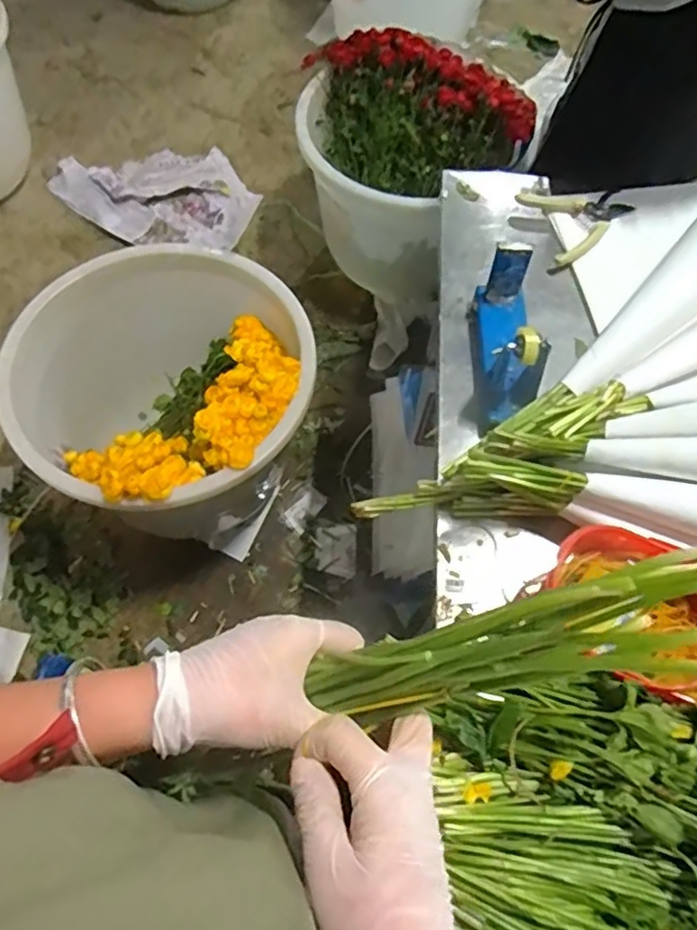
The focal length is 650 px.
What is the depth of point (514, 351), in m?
0.73
